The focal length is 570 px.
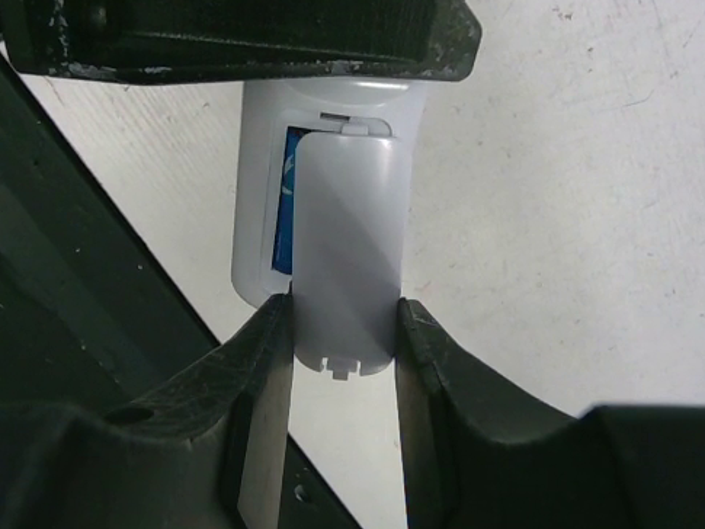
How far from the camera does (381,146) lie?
135mm

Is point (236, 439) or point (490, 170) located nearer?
point (236, 439)

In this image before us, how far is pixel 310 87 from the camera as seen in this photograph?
128mm

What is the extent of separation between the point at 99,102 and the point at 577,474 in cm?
30.9

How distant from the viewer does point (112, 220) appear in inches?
12.52

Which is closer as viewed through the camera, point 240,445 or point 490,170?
point 240,445

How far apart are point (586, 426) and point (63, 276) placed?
34.2 centimetres

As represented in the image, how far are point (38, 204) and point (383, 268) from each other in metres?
0.244

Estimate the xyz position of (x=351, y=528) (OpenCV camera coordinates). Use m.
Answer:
(-0.001, 0.199, 0.443)

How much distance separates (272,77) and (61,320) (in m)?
0.284

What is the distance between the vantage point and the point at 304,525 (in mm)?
435

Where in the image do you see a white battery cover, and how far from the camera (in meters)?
(346, 243), 0.140 meters

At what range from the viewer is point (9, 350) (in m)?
0.340

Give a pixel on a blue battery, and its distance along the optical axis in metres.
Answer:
(287, 199), 0.144 metres

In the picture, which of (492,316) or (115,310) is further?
(492,316)

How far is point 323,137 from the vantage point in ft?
0.428

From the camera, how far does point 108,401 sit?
1.193 feet

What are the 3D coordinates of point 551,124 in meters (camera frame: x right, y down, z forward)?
(0.116, -0.082, 0.329)

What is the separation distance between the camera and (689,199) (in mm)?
363
